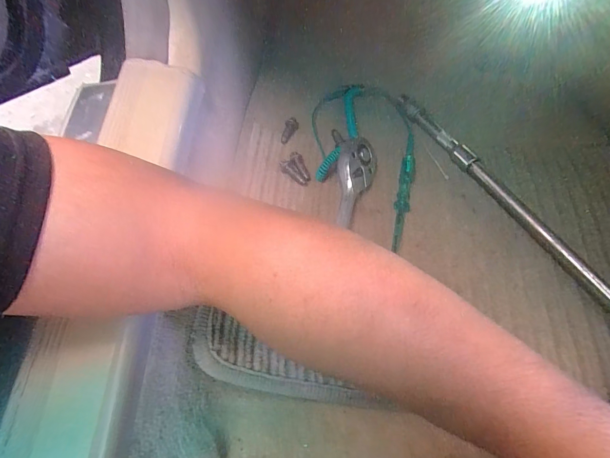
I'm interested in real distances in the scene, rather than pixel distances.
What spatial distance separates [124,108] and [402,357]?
0.32 m

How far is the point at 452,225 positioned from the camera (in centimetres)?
37.4

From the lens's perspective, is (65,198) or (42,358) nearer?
(65,198)

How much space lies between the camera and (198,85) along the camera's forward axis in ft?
1.07

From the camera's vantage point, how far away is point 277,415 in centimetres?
30.1

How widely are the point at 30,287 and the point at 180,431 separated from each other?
15.6 centimetres

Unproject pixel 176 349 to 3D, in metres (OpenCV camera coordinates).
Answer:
(-0.097, 0.091, 0.265)

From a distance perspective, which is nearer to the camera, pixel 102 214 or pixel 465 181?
pixel 102 214

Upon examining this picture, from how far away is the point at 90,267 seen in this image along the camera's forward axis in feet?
0.56

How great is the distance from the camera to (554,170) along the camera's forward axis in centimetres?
39.1

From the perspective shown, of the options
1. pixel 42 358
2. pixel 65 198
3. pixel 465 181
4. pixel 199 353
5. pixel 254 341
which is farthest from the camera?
pixel 465 181

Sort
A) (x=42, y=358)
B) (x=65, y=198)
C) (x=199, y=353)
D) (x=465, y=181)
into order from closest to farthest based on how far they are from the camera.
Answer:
(x=65, y=198) → (x=42, y=358) → (x=199, y=353) → (x=465, y=181)

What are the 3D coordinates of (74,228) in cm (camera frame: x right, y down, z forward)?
(-10.9, 0.0, 16.7)

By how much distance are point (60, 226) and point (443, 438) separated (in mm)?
311

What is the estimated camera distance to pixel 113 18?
30.9cm

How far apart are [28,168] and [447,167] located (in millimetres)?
389

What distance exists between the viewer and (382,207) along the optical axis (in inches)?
14.91

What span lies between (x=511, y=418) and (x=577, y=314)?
9.36 inches

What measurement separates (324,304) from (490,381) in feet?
0.27

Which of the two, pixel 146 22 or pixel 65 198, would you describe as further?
pixel 146 22

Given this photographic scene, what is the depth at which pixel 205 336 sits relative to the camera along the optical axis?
275mm

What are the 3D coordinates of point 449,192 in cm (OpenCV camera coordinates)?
(16.1, -4.1, 39.3)

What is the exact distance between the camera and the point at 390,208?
0.38m
